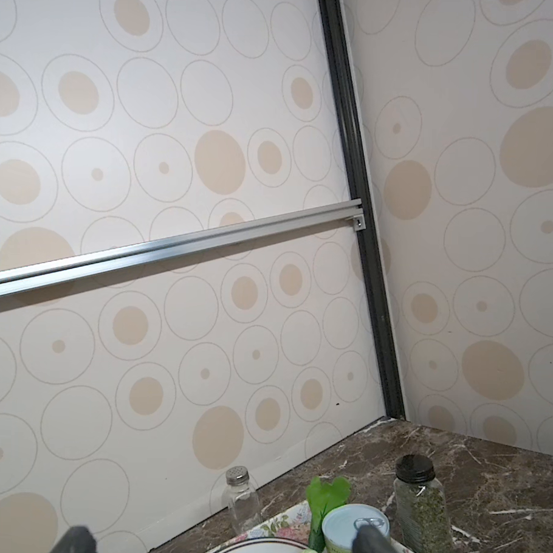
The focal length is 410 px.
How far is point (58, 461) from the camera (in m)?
0.599
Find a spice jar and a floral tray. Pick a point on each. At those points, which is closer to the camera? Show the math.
Spice jar: at (425, 523), depth ~ 47.2 cm
Floral tray: at (291, 523), depth ~ 59.5 cm
Depths: 47.2 < 59.5
Closer to the camera: spice jar
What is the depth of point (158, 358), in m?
0.679
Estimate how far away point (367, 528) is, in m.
0.091
